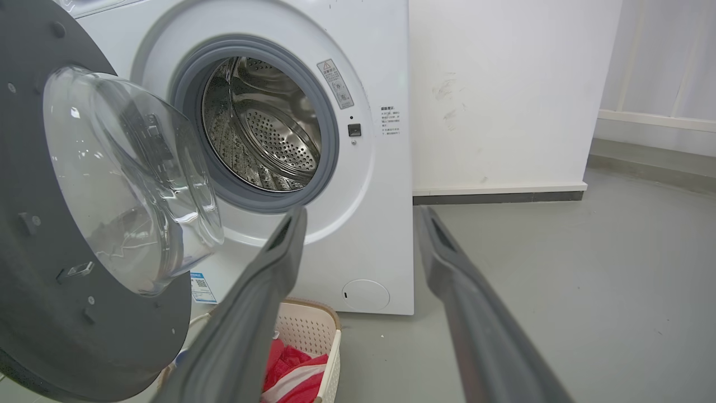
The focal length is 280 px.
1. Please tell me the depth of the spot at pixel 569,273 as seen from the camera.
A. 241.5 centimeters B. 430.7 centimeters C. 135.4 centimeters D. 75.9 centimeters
D
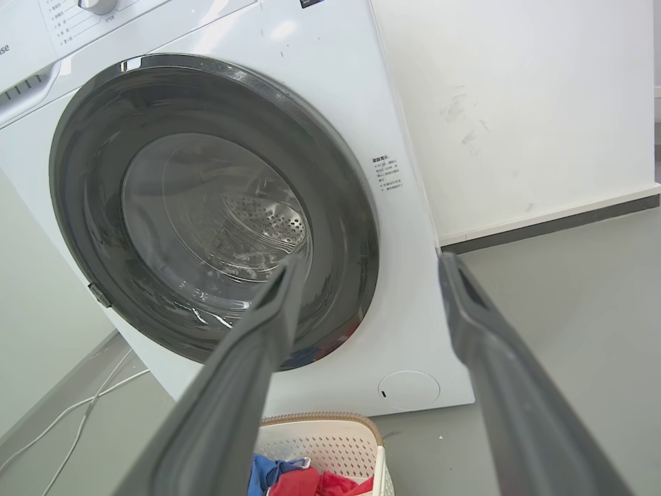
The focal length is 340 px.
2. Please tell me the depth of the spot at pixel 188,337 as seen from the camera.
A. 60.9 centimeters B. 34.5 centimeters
A
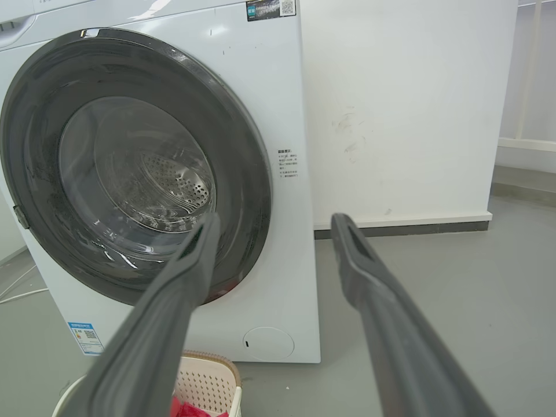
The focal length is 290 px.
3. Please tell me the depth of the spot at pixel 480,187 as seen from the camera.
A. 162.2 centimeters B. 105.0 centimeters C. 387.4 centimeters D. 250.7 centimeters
B
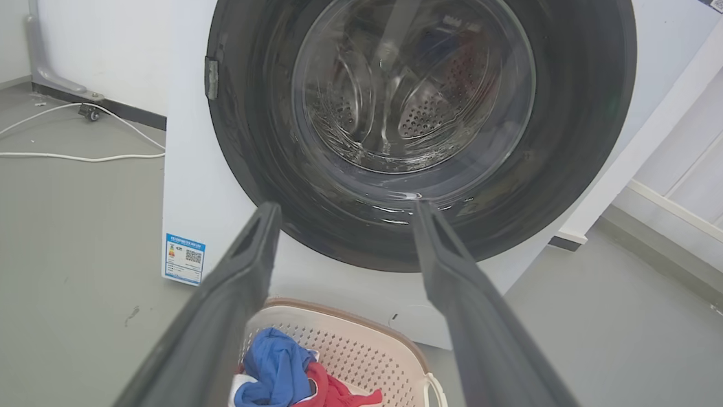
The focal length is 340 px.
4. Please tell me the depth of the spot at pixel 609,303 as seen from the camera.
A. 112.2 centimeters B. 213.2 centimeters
A
